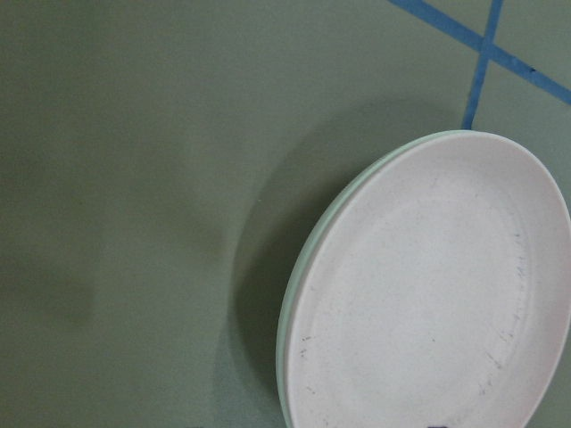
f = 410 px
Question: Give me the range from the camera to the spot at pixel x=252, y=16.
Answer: It's 0.192 m away.

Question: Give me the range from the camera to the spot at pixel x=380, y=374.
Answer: It's 0.250 m away.

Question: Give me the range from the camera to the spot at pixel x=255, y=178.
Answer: It's 0.206 m away.

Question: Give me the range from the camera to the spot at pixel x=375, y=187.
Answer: It's 0.206 m away.

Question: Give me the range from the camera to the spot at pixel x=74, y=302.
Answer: It's 0.177 m away.

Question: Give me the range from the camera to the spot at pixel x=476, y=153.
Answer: It's 0.235 m away.

